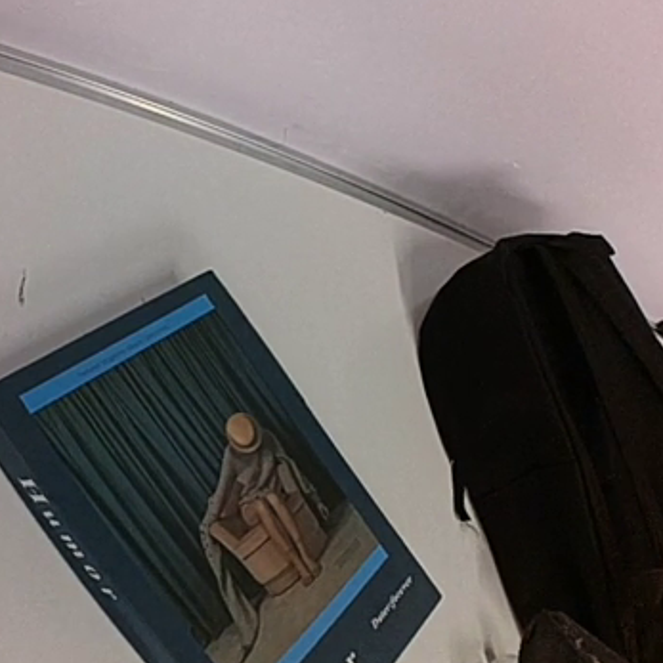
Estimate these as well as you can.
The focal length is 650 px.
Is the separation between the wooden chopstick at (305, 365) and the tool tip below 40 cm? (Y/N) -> No wooden chopstick in view, so I can't say.
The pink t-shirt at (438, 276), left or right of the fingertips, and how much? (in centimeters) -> This image doesn't seem to have a pink t-shirt in it.
